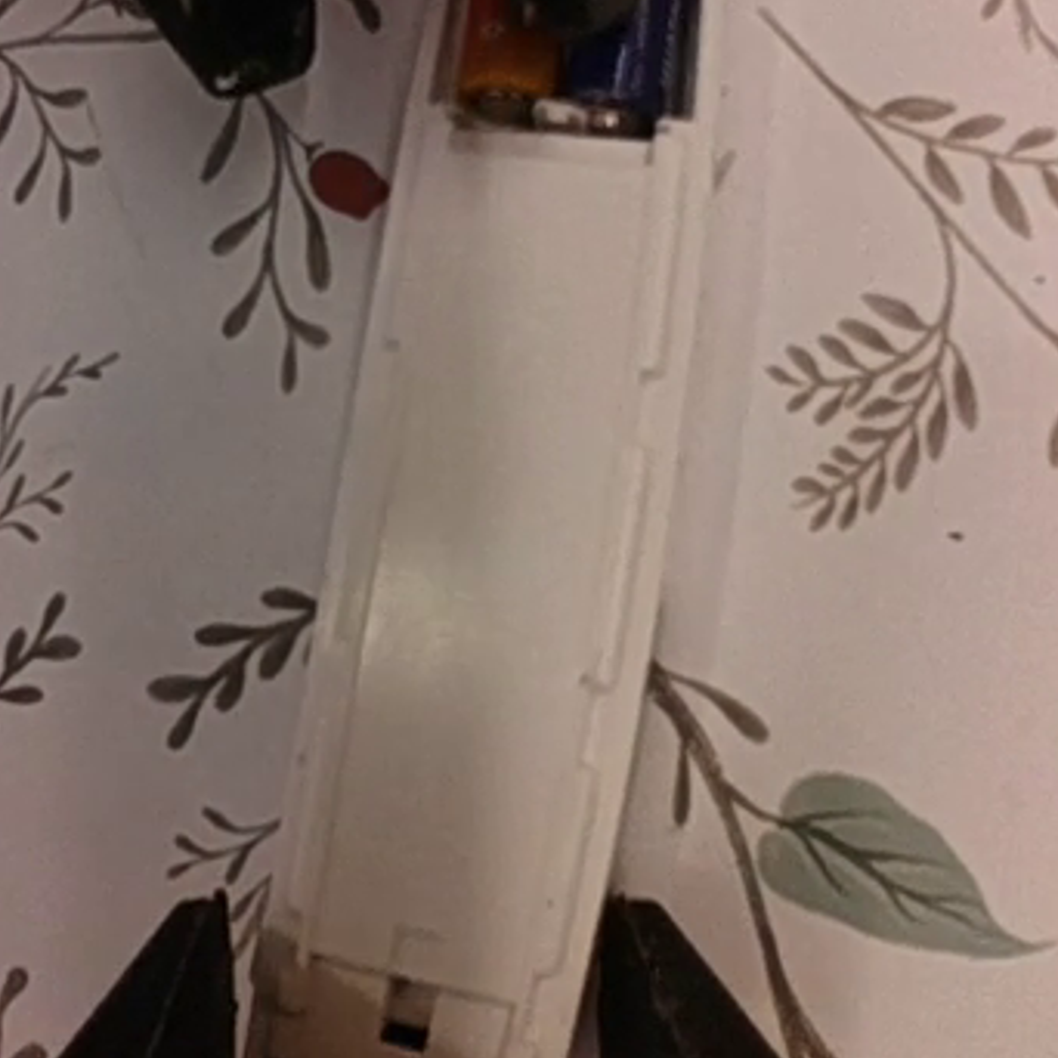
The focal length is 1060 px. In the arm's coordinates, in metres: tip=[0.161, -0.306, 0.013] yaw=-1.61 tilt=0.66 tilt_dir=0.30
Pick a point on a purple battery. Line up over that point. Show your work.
Purple battery: at (626, 69)
Where the gripper would land: (418, 946)
Error right in the image: about 0.023 m
Error up in the image: about 0.081 m
Image right, in the arm's axes = (cos(yaw), sin(yaw)) = (cos(-1.61), sin(-1.61)) = (-0.039, -0.999)
Image up, in the arm's axes = (-sin(yaw), cos(yaw)) = (0.999, -0.039)
Move = error right * image right + error up * image up = 0.023 * (-0.039, -0.999) + 0.081 * (0.999, -0.039) = (0.080, -0.026) m
New position = tip + move = (0.161, -0.306) + (0.080, -0.026) = (0.241, -0.332) m
Length of the move = sqrt(0.080^2 + (-0.026)^2) = 0.084 m
Lined up before the move (within 0.02 m)? 0.084 >= 0.02, so no
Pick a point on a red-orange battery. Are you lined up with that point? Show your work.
Red-orange battery: at (508, 63)
Where the gripper would land: (418, 946)
Error right in the image: about 0.012 m
Error up in the image: about 0.083 m
Image right, in the arm's axes = (cos(yaw), sin(yaw)) = (cos(-1.61), sin(-1.61)) = (-0.039, -0.999)
Image up, in the arm's axes = (-sin(yaw), cos(yaw)) = (0.999, -0.039)
Move = error right * image right + error up * image up = 0.012 * (-0.039, -0.999) + 0.083 * (0.999, -0.039) = (0.082, -0.015) m
New position = tip + move = (0.161, -0.306) + (0.082, -0.015) = (0.243, -0.321) m
Length of the move = sqrt(0.082^2 + (-0.015)^2) = 0.083 m
Lined up (within 0.02 m)? 0.083 >= 0.02, so no
